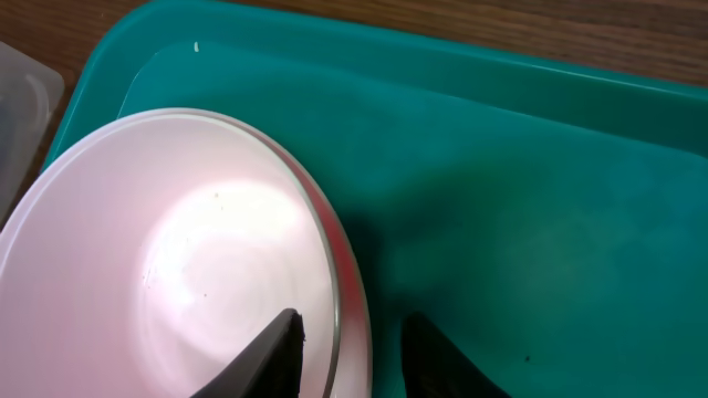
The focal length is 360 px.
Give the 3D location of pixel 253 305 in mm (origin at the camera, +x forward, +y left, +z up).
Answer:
(143, 38, -43)

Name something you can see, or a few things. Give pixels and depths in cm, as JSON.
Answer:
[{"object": "white bowl", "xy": [200, 265], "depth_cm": 14.9}]

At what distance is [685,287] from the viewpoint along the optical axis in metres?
0.111

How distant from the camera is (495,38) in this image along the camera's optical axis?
0.142 meters

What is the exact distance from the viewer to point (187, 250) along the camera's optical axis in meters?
0.150

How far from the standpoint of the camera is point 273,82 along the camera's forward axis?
163mm

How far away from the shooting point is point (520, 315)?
12.2cm

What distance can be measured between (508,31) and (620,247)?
89 mm

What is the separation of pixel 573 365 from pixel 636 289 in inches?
1.25

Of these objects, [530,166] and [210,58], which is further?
[210,58]

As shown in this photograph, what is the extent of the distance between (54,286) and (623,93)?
0.206 meters

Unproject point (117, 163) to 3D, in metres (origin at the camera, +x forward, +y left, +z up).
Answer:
(0.125, 0.082, 0.012)

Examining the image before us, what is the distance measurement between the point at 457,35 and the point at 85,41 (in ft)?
0.679

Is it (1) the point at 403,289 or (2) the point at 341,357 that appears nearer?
(2) the point at 341,357

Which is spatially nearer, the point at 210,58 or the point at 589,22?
the point at 589,22

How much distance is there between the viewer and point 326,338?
128 mm

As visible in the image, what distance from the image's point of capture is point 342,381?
0.110m

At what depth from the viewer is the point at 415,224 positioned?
0.447ft
